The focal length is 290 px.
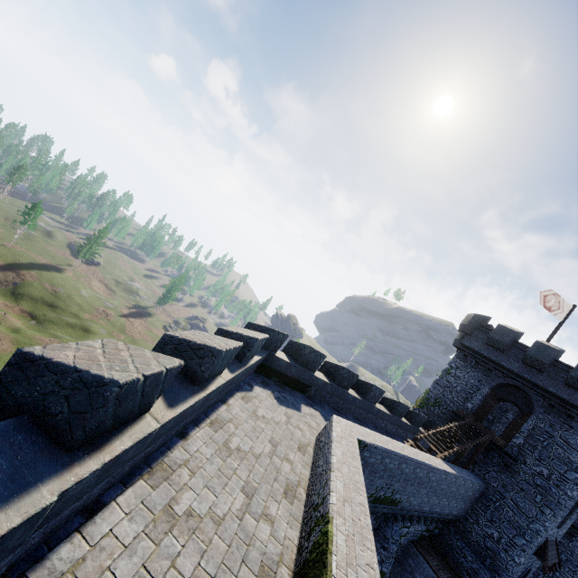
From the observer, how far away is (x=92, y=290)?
250ft

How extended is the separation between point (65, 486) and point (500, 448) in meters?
24.9

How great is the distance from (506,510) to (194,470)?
2260cm

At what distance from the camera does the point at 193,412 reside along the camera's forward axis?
5.76 metres

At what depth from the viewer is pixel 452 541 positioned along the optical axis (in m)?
18.8

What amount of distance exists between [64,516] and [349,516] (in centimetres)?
458

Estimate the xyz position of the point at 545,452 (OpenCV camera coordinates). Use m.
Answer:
(16.21, 10.29, 18.23)

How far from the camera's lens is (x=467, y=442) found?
17.7m

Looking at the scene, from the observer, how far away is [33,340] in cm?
4491

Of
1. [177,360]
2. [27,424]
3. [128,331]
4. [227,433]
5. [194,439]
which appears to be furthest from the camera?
[128,331]

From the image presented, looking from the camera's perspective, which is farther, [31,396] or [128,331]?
[128,331]

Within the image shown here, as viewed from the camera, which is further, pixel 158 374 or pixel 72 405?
pixel 158 374

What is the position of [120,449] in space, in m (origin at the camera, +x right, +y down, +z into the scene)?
(-2.00, 1.90, 3.43)

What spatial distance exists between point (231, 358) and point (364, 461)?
23.8 ft

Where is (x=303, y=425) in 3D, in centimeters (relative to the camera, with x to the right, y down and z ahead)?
(54, 498, 1052)

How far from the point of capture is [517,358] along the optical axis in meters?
21.2

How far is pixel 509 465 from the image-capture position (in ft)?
61.6

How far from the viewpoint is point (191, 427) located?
6.34m

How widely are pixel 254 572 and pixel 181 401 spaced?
109 inches

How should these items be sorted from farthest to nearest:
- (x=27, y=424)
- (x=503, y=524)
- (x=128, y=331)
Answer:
(x=128, y=331) > (x=503, y=524) > (x=27, y=424)

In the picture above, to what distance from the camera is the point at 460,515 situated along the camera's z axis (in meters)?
18.5

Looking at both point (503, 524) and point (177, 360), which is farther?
point (503, 524)

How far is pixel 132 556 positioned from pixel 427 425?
2384cm
